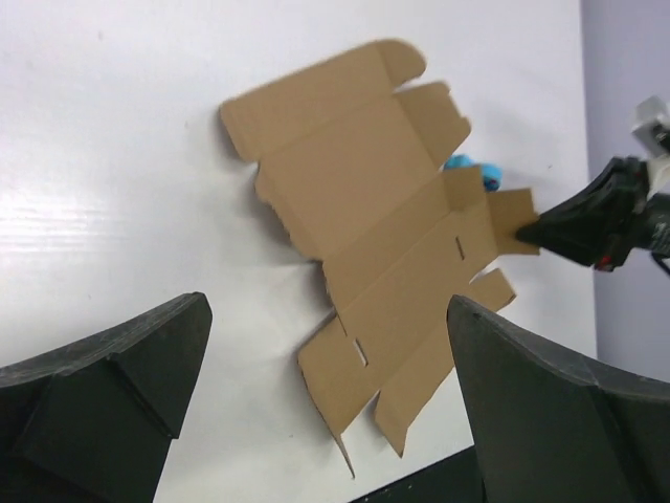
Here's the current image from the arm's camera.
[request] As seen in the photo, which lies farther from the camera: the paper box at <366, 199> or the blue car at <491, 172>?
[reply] the blue car
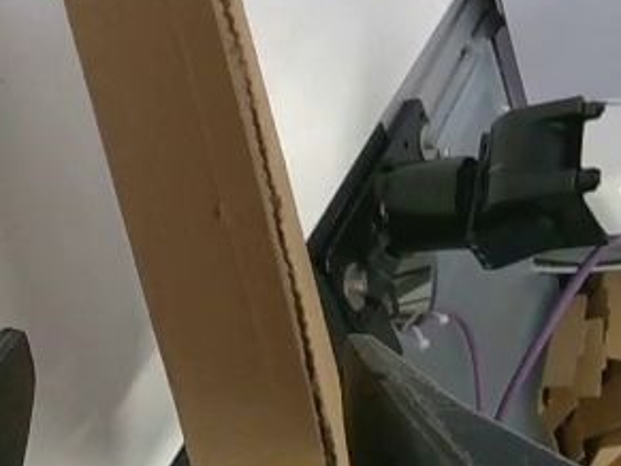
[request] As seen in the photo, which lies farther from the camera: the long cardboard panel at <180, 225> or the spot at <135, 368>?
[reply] the spot at <135, 368>
